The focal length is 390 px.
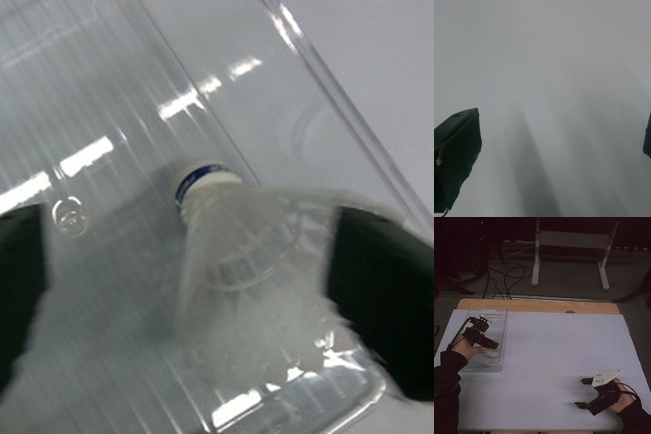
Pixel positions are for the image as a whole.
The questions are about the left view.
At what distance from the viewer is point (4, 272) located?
0.229 feet

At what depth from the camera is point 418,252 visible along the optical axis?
0.08m

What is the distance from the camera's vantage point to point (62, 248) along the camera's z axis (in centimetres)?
15.7

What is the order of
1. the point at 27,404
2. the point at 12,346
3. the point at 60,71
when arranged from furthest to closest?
the point at 60,71
the point at 27,404
the point at 12,346

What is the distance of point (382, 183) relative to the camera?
18.5cm

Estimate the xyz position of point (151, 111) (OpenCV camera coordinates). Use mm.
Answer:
(-30, -47, 172)

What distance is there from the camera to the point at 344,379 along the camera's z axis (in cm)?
16.9

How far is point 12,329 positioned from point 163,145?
11.4 cm

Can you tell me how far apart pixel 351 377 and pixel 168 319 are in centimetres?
7.8

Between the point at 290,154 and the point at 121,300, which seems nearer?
the point at 121,300

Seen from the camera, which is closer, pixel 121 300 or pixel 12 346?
pixel 12 346

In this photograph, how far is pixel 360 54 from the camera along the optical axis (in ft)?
0.63

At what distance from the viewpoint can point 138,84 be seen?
6.81 inches

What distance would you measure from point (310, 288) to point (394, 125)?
0.08m

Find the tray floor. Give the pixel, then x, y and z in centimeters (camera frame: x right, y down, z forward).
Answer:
(167, 299), at (-2.1, 3.4, 16.1)

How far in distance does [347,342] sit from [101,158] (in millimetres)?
129

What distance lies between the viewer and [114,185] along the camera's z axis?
6.47 inches

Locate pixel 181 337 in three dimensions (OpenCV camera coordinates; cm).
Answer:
(-1.5, 4.9, 16.0)
